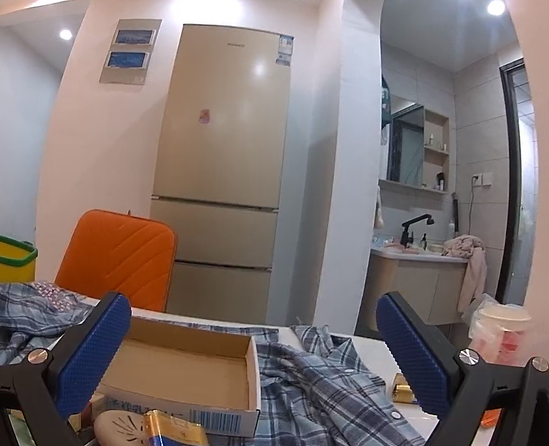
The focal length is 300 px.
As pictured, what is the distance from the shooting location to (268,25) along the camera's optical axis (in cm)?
164.0

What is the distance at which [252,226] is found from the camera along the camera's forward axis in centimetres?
118.3

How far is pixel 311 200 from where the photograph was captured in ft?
5.262

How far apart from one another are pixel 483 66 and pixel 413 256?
5.251ft

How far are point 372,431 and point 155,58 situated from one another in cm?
196.9

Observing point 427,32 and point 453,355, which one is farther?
point 427,32

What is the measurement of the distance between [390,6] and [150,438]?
2180mm

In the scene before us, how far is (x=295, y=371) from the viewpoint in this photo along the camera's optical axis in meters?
0.354

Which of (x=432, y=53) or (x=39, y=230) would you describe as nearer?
(x=39, y=230)

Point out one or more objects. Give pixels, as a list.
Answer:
- paper cup (499,330)

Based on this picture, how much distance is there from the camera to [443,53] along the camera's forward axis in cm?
172.9

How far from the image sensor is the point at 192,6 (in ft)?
5.030

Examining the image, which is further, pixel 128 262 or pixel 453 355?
pixel 128 262

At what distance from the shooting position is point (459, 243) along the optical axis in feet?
5.011

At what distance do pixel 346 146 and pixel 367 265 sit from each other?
0.640 meters

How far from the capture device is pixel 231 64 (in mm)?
1128

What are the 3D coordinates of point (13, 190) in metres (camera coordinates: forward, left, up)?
(2.225, 2.785, 0.312)

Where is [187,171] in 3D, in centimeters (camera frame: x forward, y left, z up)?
(112.3, 34.3, 20.2)
